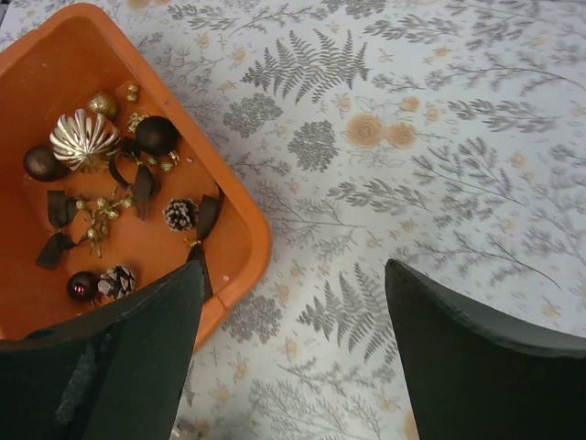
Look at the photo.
If the gripper moved right, as seen from its wrist camera, would that carry it toward the pine cone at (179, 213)?
=> No
A stop to keep the pine cone from being shoved away by the gripper should go on which side of the pine cone, right or left, in the camera's view?
=> Left
If a left-to-right scan line sweeps across the photo, does it pass the gripper before or after the dark ball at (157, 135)?
=> After
